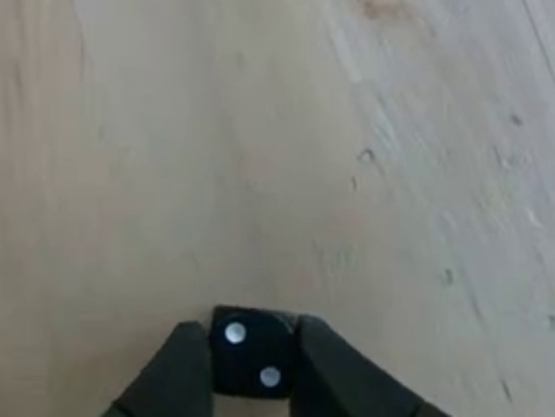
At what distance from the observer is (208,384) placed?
8.0 cm

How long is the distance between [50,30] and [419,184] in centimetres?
7.0

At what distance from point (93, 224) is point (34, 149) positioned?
1.7 centimetres

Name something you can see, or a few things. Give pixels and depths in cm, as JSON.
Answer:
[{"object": "tiny black die", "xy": [251, 356], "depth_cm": 9.9}]

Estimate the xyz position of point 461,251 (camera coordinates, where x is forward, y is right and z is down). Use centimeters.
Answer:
(11.7, 3.2, 0.8)

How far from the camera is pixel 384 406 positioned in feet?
0.247

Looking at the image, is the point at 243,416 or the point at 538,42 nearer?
the point at 243,416

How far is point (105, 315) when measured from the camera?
0.345 feet

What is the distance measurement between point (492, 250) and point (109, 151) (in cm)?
6.9

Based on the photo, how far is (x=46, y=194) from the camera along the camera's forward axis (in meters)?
0.107

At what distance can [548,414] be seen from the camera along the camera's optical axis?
0.375 feet

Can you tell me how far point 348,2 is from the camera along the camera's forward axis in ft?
0.399

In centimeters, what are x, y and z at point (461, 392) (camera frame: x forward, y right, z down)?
(11.2, 3.1, 3.1)

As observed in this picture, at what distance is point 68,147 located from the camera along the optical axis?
109 mm

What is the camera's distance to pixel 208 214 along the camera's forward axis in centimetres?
11.1

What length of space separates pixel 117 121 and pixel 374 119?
0.045 meters
